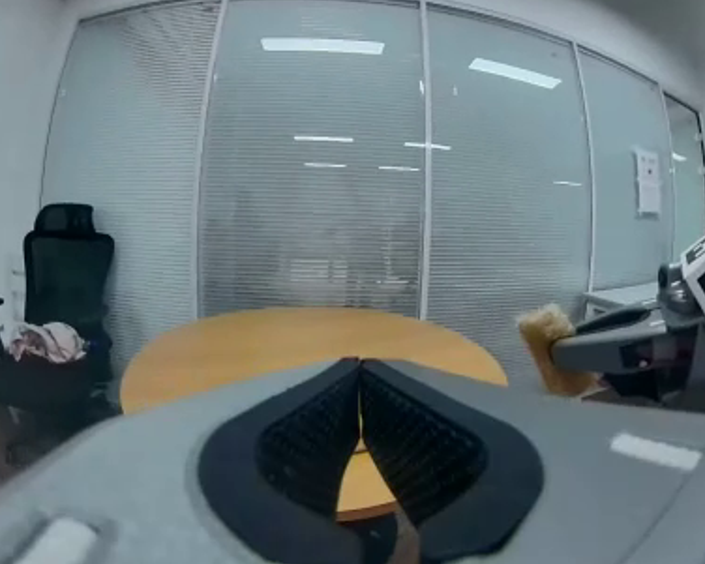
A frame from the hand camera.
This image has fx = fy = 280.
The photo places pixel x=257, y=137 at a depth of 1.21 meters.
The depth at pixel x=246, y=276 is 1.34 meters.
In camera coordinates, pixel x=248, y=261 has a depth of 1.33 meters.
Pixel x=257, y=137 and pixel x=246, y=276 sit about 0.68 meters from each other.
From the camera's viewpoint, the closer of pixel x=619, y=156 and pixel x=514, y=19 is pixel x=514, y=19.
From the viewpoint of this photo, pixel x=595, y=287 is 1.49 meters away.
